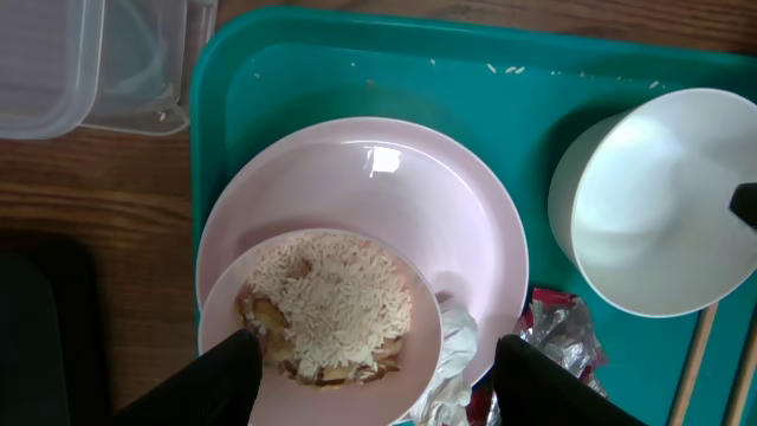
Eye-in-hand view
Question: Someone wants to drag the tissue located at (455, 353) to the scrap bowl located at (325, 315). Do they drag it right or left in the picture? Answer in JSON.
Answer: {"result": "left"}

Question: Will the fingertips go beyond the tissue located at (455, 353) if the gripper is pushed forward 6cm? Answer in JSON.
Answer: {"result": false}

